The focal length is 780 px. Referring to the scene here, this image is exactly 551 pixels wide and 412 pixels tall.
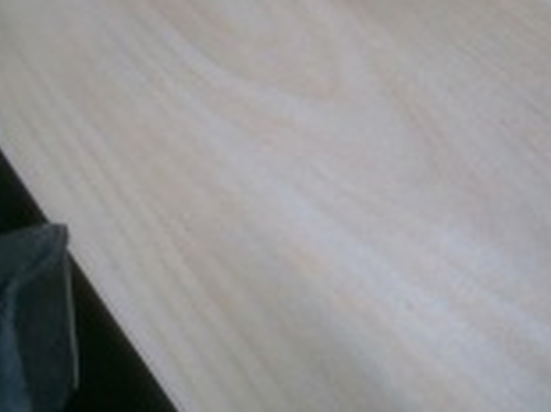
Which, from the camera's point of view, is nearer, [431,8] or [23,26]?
[431,8]

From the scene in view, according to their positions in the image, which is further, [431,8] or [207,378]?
[431,8]

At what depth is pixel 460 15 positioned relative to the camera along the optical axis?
0.549 ft

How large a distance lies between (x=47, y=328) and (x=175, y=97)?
9.5 cm

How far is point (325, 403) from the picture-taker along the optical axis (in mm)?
128

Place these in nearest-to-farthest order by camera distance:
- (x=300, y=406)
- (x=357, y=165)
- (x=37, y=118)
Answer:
(x=300, y=406) → (x=357, y=165) → (x=37, y=118)

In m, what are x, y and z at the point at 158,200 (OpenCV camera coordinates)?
(-0.024, -0.001, 0.159)

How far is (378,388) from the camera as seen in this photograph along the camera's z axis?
12.8cm

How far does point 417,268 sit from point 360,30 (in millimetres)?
61

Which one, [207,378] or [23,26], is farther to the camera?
[23,26]

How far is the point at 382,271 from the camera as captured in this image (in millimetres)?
139

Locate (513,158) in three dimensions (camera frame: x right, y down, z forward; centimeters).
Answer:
(4.5, -0.9, 14.6)

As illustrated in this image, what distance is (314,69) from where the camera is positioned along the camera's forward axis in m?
0.168

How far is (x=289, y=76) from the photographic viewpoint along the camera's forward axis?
0.169 meters

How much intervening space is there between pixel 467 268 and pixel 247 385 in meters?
0.044

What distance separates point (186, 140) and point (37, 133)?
0.037 metres

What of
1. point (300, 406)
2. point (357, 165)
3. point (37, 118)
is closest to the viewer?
point (300, 406)

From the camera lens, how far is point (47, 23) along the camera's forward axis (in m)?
0.196

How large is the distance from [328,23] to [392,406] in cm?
8.9

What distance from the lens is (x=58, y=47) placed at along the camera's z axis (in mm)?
190

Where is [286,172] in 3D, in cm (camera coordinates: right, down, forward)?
(0.2, -0.7, 15.5)

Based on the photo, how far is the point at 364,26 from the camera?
172mm
